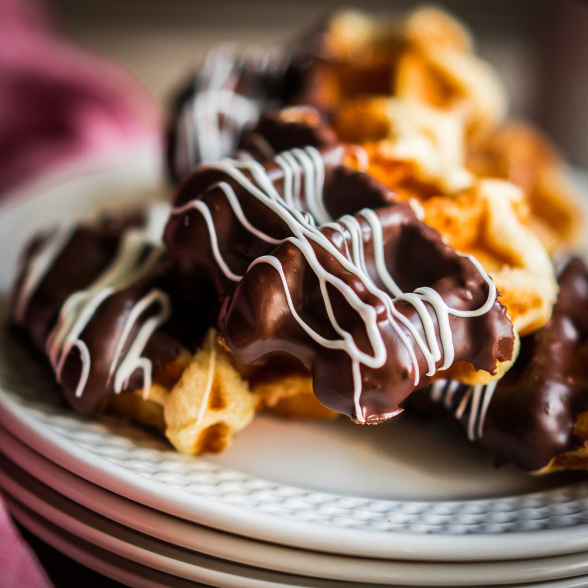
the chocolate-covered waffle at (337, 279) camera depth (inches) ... 8.5
